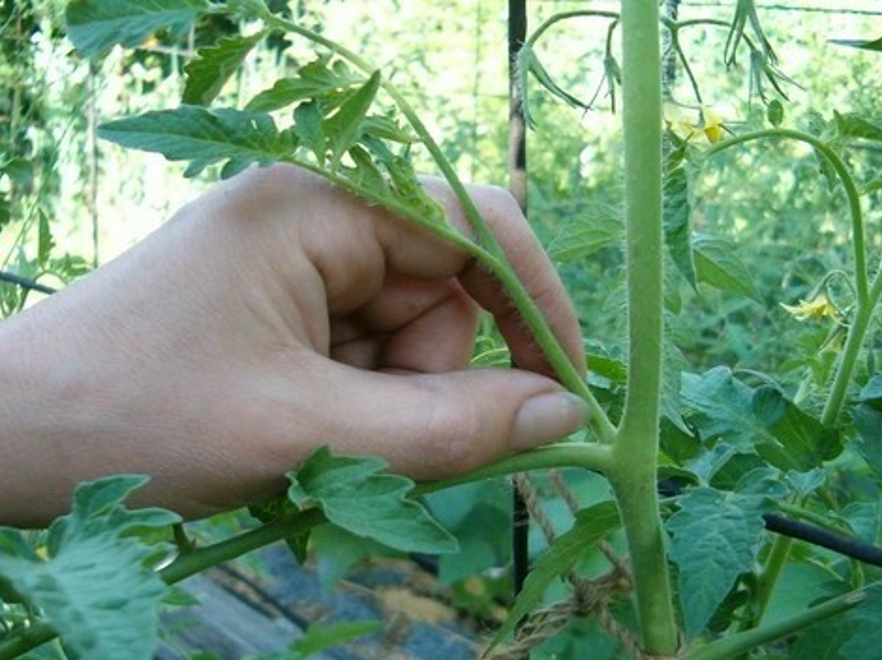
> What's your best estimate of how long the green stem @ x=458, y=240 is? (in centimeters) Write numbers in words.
fourteen centimetres
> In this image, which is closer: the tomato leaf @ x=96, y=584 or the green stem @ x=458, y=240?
the tomato leaf
